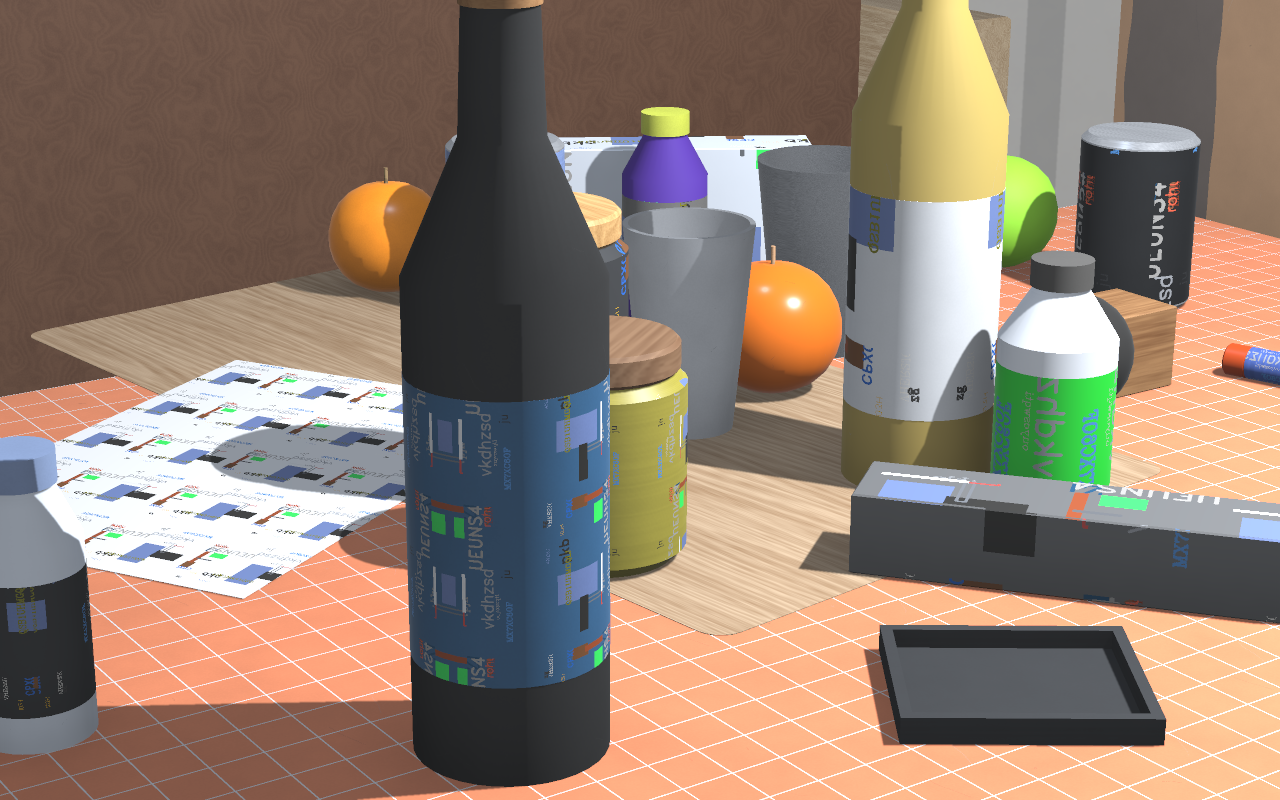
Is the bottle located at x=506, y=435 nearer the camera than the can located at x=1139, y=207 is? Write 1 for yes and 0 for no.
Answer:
1
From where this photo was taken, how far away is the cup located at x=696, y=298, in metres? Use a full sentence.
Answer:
The estimated depth of the cup located at x=696, y=298 from the camera is 1.20 m.
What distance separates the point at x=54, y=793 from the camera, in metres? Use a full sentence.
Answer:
The point at x=54, y=793 has a depth from the camera of 0.85 m.
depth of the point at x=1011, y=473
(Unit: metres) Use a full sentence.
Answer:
From the viewpoint of this photo, the point at x=1011, y=473 is 1.11 m away.
